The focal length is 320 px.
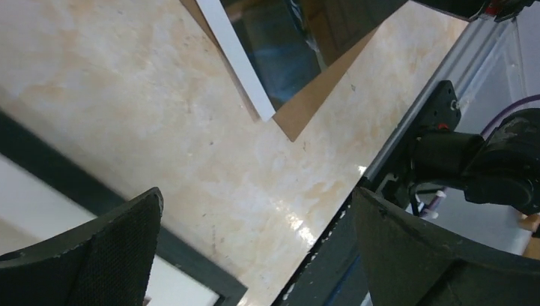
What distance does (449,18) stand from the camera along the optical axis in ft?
1.32

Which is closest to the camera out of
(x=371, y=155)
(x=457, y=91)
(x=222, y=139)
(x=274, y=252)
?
(x=222, y=139)

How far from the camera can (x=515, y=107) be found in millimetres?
580

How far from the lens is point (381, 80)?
0.34 m

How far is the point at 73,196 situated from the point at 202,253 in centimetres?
10.3

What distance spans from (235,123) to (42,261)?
0.18 meters

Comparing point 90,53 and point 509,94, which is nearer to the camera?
point 90,53

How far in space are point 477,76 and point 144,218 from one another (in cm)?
50.2

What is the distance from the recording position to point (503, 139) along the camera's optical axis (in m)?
0.29

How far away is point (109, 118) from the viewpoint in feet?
0.62

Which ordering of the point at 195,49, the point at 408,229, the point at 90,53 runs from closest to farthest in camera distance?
the point at 408,229, the point at 90,53, the point at 195,49

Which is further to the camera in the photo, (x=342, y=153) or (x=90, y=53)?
(x=342, y=153)

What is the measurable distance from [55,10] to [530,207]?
38.6 cm

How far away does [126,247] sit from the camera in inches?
4.12

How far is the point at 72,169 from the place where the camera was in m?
0.18

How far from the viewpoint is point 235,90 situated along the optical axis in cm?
23.7

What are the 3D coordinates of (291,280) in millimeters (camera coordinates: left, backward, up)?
(-21, -313, -123)

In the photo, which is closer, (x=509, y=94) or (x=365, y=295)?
(x=365, y=295)

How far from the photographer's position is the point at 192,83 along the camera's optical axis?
21.6cm

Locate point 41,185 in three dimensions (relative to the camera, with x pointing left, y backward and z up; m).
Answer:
(0.126, -0.171, -0.018)

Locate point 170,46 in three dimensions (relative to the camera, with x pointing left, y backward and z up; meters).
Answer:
(0.064, -0.203, 0.067)

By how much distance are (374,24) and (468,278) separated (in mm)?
297

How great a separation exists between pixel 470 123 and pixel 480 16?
0.29 m
